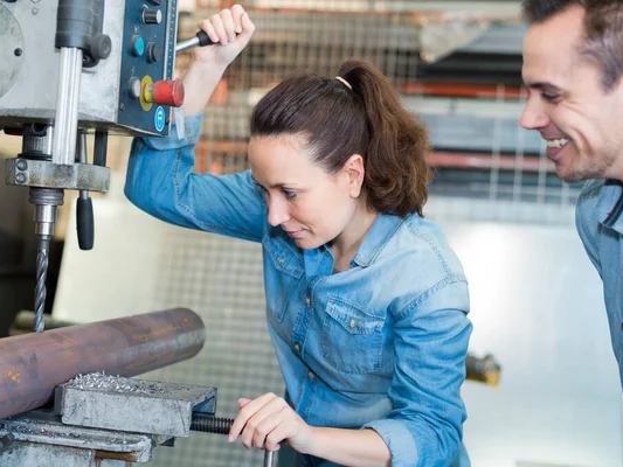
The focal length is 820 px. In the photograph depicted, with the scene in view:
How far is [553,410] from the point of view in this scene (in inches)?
94.3

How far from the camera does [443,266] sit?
125cm

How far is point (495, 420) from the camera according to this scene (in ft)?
7.87

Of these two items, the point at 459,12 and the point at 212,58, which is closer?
the point at 212,58

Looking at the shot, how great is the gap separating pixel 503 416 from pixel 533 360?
19cm

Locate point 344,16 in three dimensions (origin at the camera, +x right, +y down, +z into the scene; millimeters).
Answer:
(105, -695, 2618)

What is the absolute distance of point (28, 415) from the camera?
1041 mm

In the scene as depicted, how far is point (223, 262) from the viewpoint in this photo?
8.24ft

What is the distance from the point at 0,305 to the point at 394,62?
1.42 metres

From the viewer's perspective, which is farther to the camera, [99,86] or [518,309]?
[518,309]

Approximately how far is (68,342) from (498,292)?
1662 millimetres

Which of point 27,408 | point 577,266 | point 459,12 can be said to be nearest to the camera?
point 27,408

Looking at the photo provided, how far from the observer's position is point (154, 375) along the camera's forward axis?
2.46 metres

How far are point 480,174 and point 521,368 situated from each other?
703mm

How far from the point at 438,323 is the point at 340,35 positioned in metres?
1.61

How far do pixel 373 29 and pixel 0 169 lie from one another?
1273 mm

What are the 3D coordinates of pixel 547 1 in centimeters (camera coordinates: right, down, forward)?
(32, -31, 111)

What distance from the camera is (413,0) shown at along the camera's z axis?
283 cm

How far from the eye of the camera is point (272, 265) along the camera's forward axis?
4.67 feet

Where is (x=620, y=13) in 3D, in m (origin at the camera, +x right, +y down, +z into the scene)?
(0.40, -0.29, 1.07)

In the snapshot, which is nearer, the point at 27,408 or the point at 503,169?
the point at 27,408

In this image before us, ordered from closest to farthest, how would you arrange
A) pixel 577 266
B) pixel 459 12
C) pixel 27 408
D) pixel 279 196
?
pixel 27 408 < pixel 279 196 < pixel 577 266 < pixel 459 12

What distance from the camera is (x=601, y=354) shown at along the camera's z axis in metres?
2.41
